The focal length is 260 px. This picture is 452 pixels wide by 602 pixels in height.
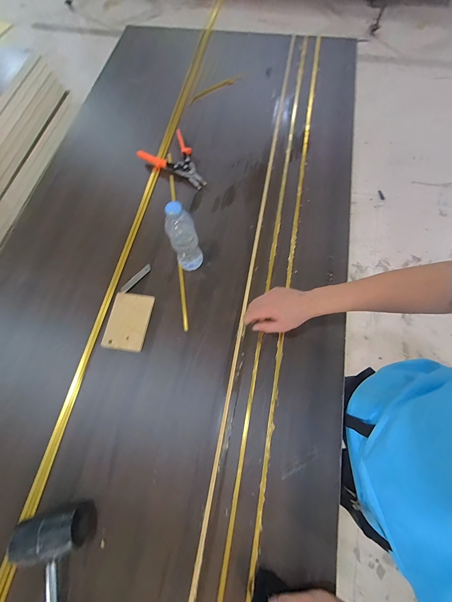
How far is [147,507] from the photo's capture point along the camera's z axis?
52.6cm

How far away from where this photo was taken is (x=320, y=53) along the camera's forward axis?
98.8cm

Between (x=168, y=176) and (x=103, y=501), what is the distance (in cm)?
85.0

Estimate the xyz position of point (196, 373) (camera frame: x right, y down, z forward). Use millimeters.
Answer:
(-71, 174, 620)

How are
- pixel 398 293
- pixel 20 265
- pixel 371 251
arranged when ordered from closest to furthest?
pixel 398 293, pixel 20 265, pixel 371 251

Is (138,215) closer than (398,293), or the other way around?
(398,293)

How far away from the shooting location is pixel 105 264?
108.1 cm

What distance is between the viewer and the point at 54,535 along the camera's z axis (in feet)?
1.50

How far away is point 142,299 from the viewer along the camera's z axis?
66.0 cm

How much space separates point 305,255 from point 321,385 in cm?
33.3

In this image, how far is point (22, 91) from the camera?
5.345 feet

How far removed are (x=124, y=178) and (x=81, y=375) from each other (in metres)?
1.72

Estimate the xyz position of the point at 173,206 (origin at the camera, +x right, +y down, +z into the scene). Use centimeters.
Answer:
(-10.3, -18.6, 51.1)

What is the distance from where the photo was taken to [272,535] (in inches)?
19.87

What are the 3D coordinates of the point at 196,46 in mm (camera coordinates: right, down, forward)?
(-129, -1134, 1156)

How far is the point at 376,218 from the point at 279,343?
1.62 m

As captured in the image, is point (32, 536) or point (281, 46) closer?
point (32, 536)

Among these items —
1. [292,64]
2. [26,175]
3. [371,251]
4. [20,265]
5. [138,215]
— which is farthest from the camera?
[26,175]

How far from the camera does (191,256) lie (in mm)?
630

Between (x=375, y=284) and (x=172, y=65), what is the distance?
4.995 ft

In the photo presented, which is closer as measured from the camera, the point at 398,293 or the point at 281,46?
the point at 398,293

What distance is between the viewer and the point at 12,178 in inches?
70.07

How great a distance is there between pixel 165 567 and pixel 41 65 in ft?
8.28
